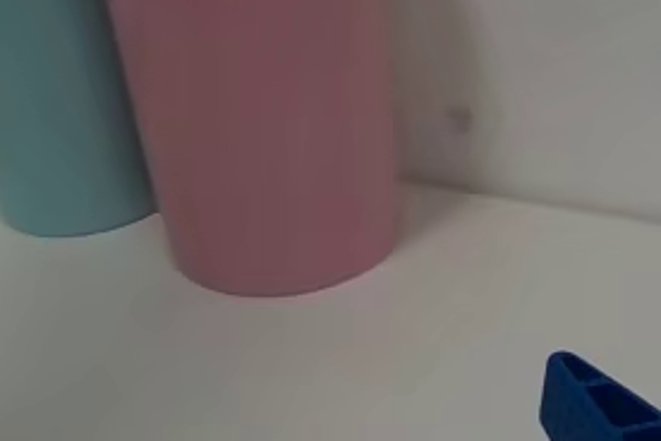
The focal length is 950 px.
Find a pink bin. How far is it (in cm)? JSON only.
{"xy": [255, 34], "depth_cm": 46.6}
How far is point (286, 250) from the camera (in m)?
0.53
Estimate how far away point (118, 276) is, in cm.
58.9
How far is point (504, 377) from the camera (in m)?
0.44
